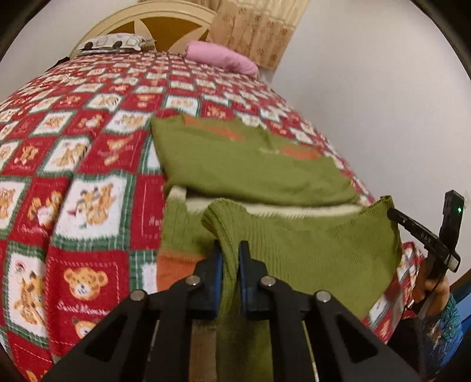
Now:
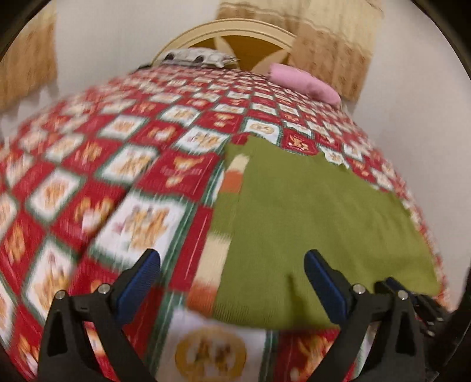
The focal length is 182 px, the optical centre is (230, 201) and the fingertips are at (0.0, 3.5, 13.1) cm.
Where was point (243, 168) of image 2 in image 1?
[170, 138]
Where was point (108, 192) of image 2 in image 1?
[54, 185]
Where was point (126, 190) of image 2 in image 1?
[70, 178]
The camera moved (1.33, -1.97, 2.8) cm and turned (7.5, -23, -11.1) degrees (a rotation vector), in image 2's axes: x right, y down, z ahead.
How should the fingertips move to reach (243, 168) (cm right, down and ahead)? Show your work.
Match in image 1: (170, 138)
Lens distortion: too large to triangulate
Depth by eye ≈ 21.8 cm
Right of the camera = (x - centre x) · depth / focal length = (243 - 230) · 21.8 / 182 = 1.6 cm
Down from the camera = (y - centre y) · depth / focal length = (168 - 201) · 21.8 / 182 = -4.0 cm
From the fingertips = (right, down, depth) - fingertips = (1.6, -4.0, 21.8) - (0.0, 3.5, 13.1) = (1.6, -7.5, 8.7) cm
Would closing now pinch that exact spot? no
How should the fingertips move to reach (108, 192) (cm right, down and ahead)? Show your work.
Match in image 1: (54, 185)
Lens distortion: too large to triangulate
Depth by eye ≈ 18.1 cm
Right of the camera ≈ -14.5 cm
Down from the camera ≈ -1.0 cm
From the fingertips = (right, down, depth) - fingertips = (-14.5, -1.0, 18.1) - (0.0, 3.5, 13.1) = (-14.5, -4.5, 5.0) cm
Would closing now pinch that exact spot? no
